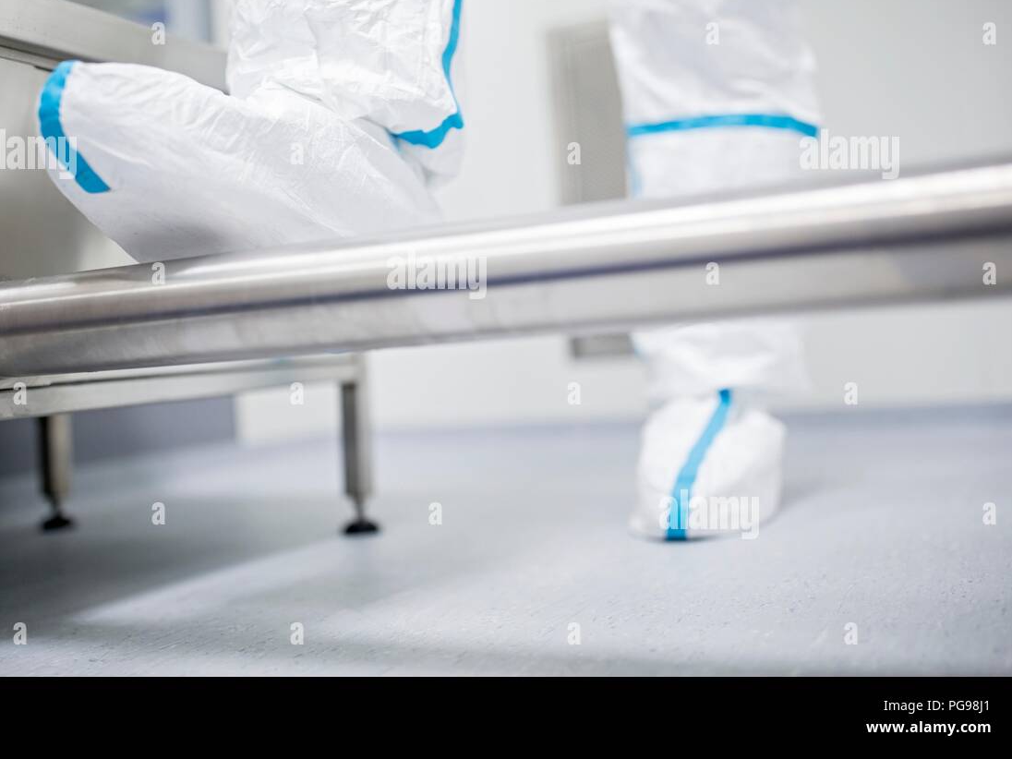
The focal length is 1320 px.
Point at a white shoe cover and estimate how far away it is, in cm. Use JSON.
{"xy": [219, 162], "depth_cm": 93.7}
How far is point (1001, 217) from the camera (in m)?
0.748
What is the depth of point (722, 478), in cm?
131.4
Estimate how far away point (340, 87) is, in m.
1.029
